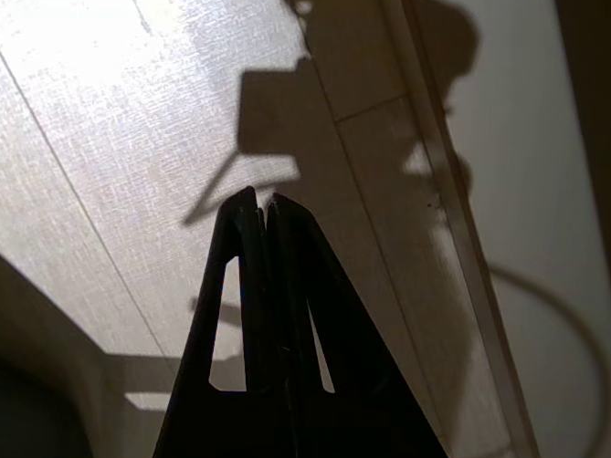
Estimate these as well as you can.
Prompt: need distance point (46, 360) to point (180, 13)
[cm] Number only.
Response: 30.9

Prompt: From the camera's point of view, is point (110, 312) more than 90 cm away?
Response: no

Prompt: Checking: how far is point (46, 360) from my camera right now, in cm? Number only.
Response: 48.5

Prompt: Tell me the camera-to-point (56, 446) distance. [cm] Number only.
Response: 40.7

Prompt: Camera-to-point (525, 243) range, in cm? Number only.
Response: 41.7

